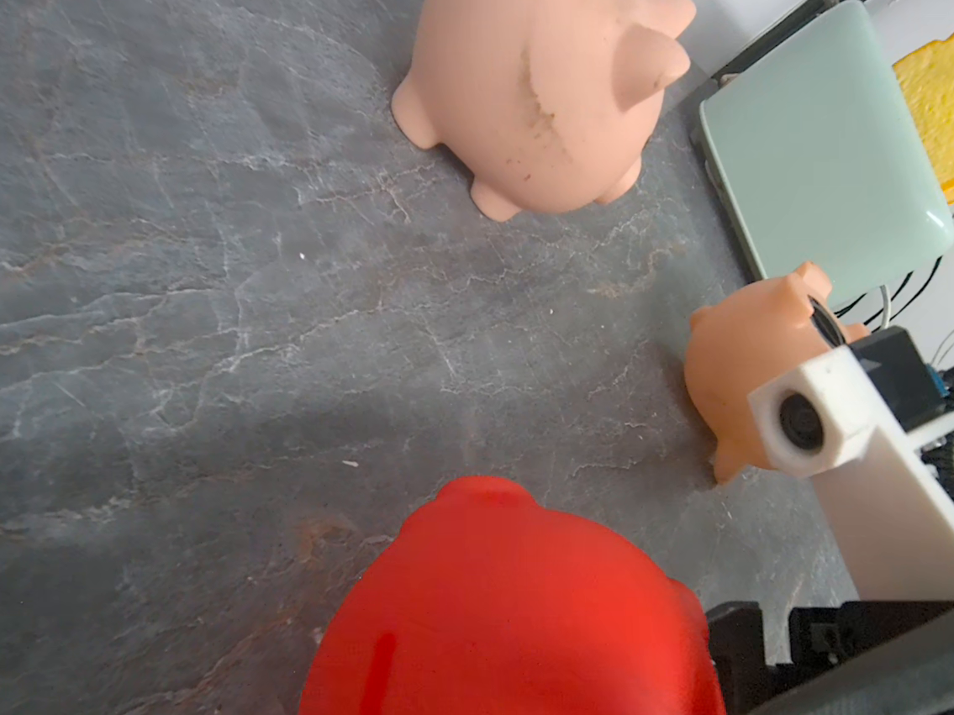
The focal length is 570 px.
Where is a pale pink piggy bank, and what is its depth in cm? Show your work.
Location: (547, 58)
Endpoints: (419, 24), (659, 112)
Size in pixels = √((659 - 419)² + (112 - 24)²) = 256 px
Actual size ≈ 10.6 cm
Distance from the camera = focal length × actual size / size in pixels = 570 × 10.6 / 256 = 23.6 cm
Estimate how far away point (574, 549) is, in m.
0.12
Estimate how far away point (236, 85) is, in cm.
20.1
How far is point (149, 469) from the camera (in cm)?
14.8
